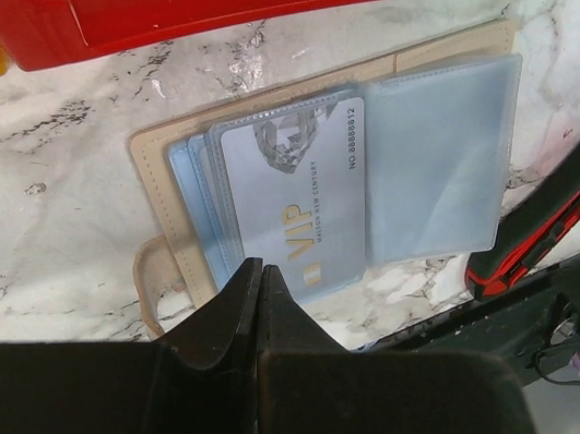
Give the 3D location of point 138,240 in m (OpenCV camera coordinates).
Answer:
(-0.058, 0.009, 0.160)

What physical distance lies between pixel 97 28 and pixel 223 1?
1.14 inches

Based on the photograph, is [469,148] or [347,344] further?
[347,344]

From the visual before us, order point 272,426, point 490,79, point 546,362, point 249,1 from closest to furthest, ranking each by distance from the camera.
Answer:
point 272,426 < point 249,1 < point 490,79 < point 546,362

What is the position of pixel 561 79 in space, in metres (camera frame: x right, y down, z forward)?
(0.133, -0.068, 0.212)

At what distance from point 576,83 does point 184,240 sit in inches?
8.15

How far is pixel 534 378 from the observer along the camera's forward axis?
1.293 ft

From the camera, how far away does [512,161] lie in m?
0.23

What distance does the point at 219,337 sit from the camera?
81 mm

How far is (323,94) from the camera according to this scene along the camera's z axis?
0.16 m

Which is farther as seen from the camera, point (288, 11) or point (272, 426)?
point (288, 11)

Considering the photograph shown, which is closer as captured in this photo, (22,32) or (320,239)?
(22,32)

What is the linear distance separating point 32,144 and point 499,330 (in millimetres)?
325

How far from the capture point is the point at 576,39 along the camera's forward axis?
7.97 inches

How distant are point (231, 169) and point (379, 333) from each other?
157 millimetres

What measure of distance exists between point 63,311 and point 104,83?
90mm

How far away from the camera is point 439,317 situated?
0.948ft

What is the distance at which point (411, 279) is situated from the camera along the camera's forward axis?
24.5 centimetres

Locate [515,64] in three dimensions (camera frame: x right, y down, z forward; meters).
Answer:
(0.085, -0.057, 0.162)

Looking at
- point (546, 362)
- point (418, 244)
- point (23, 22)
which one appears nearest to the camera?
point (23, 22)

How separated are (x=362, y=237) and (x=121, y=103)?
0.375ft

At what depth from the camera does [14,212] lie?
0.445ft

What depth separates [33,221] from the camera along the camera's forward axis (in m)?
0.14
